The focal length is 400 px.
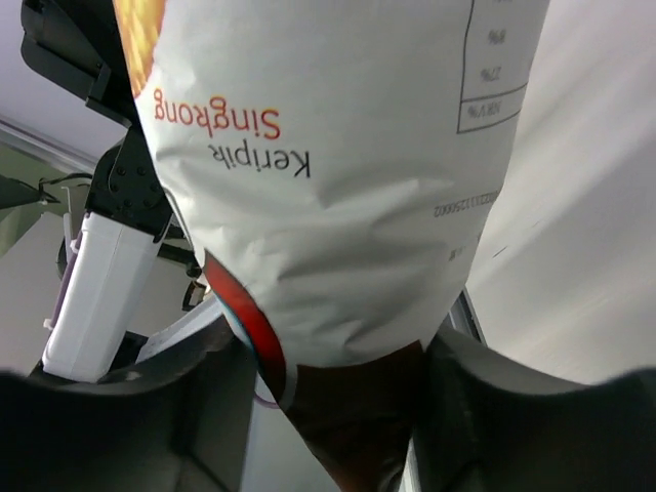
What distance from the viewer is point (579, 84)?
34.3 cm

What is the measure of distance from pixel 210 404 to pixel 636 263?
0.851 feet

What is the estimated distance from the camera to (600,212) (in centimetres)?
27.3

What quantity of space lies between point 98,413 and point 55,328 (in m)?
0.374

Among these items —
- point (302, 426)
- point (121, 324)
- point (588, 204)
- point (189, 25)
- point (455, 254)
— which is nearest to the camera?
point (189, 25)

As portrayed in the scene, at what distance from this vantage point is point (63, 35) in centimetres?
24.2

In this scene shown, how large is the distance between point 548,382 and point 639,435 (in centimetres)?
3.5

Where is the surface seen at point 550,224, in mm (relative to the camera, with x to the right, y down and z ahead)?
(168, -20, 305)

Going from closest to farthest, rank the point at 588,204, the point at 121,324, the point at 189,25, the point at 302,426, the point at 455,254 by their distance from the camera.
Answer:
the point at 189,25 < the point at 455,254 < the point at 302,426 < the point at 588,204 < the point at 121,324

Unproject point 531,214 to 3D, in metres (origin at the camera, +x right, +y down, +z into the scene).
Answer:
(0.163, -0.029, 0.327)

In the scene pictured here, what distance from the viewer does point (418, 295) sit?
0.083 m

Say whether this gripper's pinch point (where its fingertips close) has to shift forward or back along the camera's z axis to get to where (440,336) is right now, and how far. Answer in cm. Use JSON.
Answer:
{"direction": "back", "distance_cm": 5.1}

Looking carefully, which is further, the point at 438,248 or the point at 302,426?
the point at 302,426

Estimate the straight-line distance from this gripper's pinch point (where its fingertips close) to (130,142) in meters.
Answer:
0.199

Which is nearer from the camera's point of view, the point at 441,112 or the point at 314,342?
the point at 441,112

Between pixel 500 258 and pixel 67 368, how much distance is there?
400 millimetres

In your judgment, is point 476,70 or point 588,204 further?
point 588,204

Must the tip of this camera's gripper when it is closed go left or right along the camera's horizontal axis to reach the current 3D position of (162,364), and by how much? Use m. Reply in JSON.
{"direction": "left", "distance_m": 0.034}

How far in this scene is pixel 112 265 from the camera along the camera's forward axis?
31.6cm

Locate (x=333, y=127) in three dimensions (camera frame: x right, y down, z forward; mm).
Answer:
(0, -19, 63)

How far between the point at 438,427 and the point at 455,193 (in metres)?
0.053

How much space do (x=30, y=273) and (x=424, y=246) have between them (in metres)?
2.704

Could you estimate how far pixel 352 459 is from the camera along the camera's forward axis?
10.9 centimetres

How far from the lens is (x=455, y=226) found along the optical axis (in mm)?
78

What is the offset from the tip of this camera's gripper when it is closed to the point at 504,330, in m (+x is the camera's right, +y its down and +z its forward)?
(0.132, 0.041, 0.151)

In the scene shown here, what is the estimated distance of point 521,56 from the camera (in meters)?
0.065

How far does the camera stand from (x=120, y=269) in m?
0.318
